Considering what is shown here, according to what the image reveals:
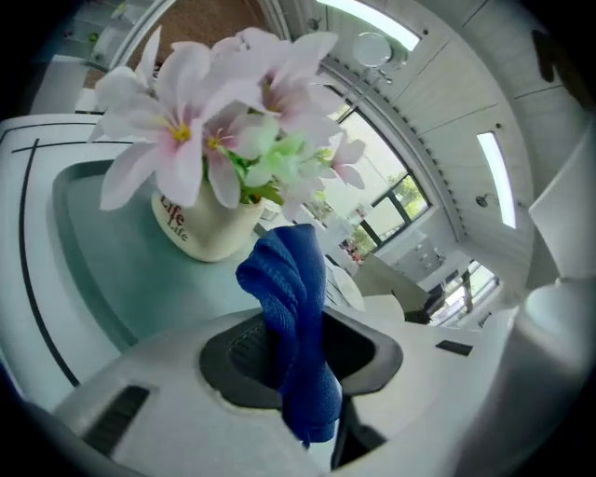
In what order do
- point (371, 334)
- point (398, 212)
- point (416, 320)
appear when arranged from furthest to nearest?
1. point (398, 212)
2. point (416, 320)
3. point (371, 334)

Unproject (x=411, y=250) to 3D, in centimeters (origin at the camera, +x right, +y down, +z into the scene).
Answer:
(195.8, 24.7, 204.1)

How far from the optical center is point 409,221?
2.494m

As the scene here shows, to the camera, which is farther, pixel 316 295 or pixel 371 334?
pixel 316 295

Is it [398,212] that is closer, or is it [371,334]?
[371,334]

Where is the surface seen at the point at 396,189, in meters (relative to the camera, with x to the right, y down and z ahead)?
(1.933, -0.912, 2.363)

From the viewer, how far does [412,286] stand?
2094 mm

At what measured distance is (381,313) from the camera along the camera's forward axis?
1.719ft

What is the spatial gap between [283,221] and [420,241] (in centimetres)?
266.8

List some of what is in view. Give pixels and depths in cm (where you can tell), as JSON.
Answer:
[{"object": "cream pot", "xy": [201, 229]}, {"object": "crumpled blue cloth", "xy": [292, 299], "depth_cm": 8.2}]

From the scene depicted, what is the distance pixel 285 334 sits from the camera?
0.244 ft

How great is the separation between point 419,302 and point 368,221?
1.954 meters

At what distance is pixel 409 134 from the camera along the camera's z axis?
5.552 ft

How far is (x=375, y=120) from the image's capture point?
1.907 meters

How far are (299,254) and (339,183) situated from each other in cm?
278.4

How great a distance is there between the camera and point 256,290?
84 millimetres

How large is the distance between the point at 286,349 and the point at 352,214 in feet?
7.496

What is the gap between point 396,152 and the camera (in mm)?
2129
